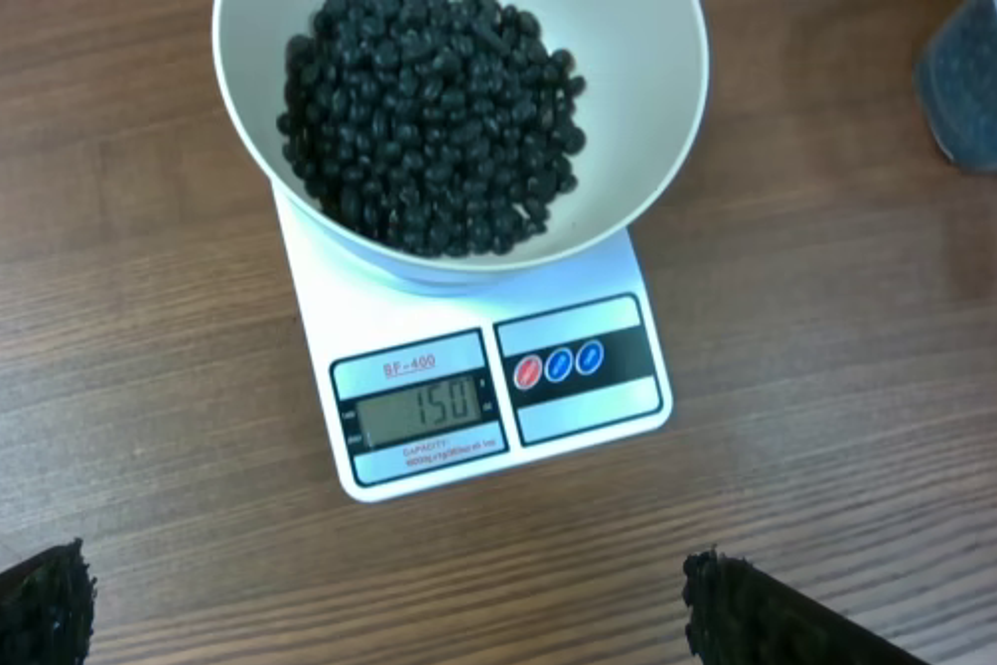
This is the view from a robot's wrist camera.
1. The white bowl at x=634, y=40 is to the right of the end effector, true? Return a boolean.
true
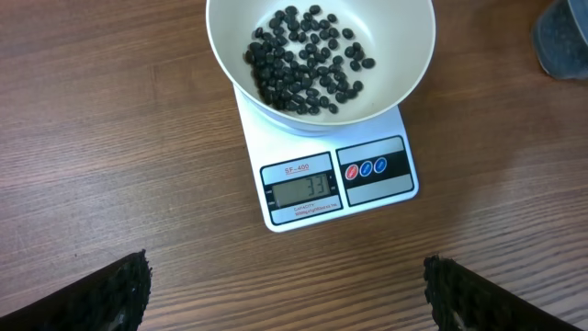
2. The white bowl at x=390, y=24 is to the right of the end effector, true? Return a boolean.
true
